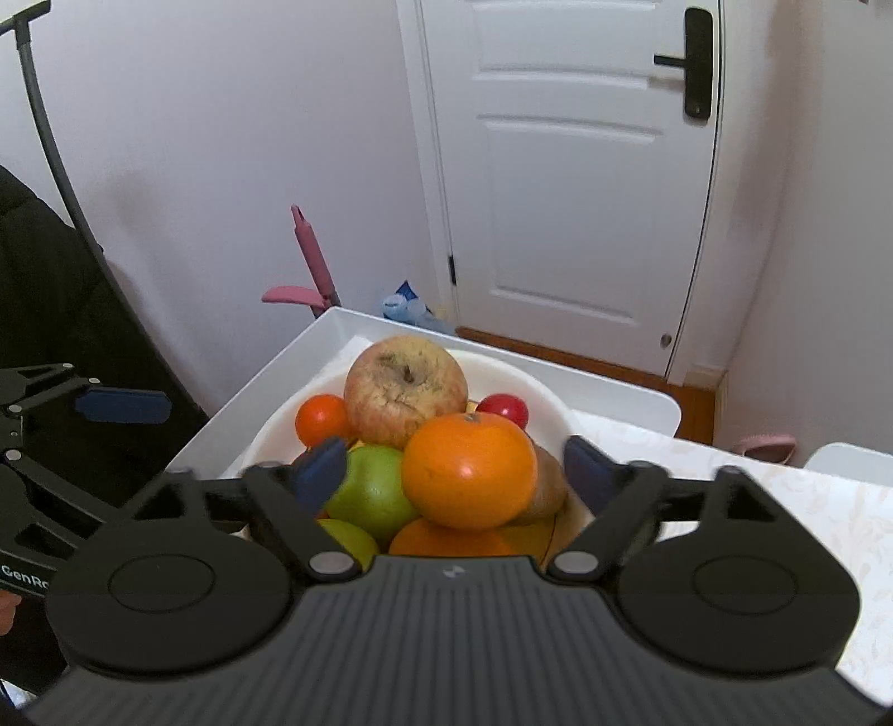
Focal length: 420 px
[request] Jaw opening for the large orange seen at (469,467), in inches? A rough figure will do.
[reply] Close to 2in.
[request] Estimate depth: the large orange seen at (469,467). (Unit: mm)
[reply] Depth: 152mm.
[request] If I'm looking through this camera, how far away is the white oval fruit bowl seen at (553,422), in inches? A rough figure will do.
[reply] 9in.
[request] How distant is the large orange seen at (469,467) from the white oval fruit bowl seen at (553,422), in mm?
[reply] Looks like 97mm.
